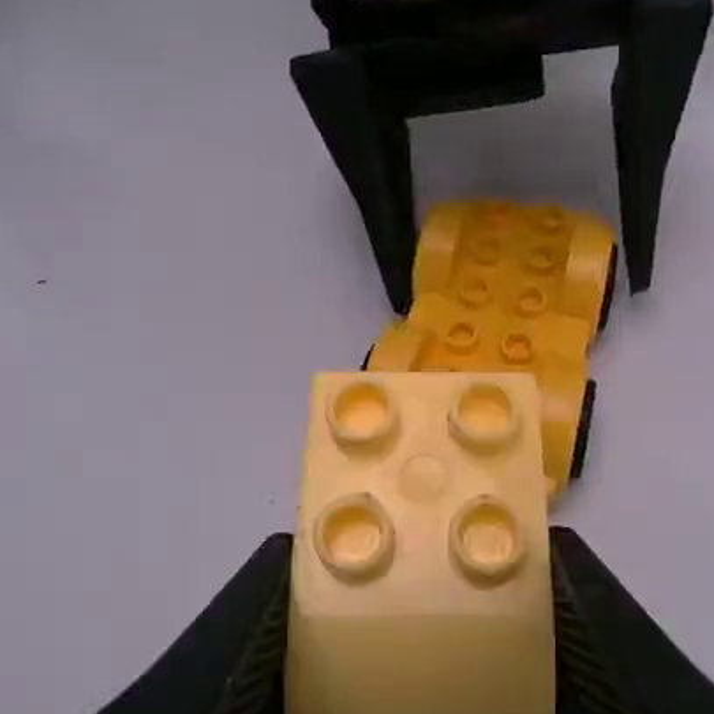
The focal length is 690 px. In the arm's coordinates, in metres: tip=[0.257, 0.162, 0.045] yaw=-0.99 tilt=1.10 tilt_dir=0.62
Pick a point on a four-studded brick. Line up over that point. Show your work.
Four-studded brick: pixel (425, 487)
Where the gripper would land: (428, 570)
Error right in the picture ≈ 0.000 m
Error up in the picture ≈ 0.008 m
Picture right, in the arm's axes = (cos(yaw), sin(yaw)) = (cos(-0.99), sin(-0.99)) = (0.549, -0.836)
Picture up, in the arm's axes = (-sin(yaw), cos(yaw)) = (0.836, 0.549)
Move = error right × picture right + error up × picture up = 0.000 × (0.549, -0.836) + 0.008 × (0.836, 0.549) = (0.007, 0.004) m
Goal = tip + move = (0.257, 0.162) + (0.007, 0.004) = (0.264, 0.166) m
Distance to move = √(0.007² + 0.004²) = 0.008 m
Lined up before moving (within 0.02 m)? 0.008 < 0.02, so yes
